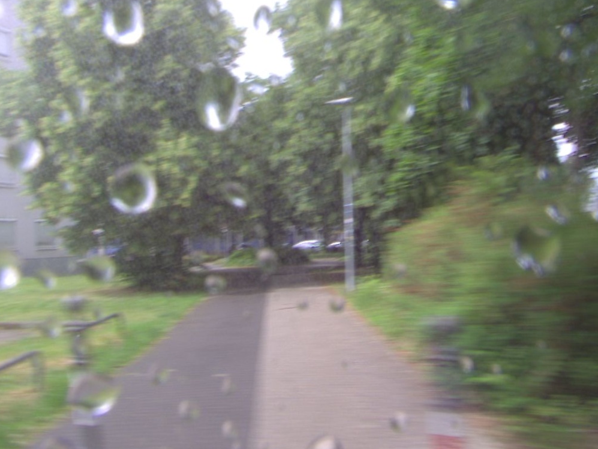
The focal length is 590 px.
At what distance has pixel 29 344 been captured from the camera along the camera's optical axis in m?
7.48

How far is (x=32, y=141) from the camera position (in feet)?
55.3

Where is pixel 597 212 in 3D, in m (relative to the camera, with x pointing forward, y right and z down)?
(5.38, 2.80, -0.11)

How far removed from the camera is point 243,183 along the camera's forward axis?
17230 mm

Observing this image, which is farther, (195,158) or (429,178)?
(195,158)

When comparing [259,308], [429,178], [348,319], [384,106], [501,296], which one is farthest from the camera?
[384,106]

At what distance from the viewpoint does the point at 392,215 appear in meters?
16.1

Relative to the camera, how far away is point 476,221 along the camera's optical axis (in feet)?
21.3

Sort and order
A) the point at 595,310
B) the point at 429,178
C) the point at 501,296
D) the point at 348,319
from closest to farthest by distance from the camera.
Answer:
the point at 595,310 < the point at 501,296 < the point at 348,319 < the point at 429,178

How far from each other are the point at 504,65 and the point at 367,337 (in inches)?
237

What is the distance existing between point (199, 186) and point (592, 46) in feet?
49.5

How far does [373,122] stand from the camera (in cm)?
1486

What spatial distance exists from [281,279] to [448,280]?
1479cm

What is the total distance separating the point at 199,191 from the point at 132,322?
751 cm

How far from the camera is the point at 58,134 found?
50.9 ft

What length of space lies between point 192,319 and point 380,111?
7.23 m

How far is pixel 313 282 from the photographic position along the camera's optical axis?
61.1 ft

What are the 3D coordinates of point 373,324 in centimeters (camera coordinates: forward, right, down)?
(932, 119, 153)

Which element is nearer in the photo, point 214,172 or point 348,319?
point 348,319

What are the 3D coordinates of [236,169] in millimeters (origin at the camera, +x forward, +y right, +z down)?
(17101, -1771, -1510)

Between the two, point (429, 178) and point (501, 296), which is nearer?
point (501, 296)

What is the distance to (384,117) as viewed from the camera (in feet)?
47.7

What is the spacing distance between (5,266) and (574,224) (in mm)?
30066
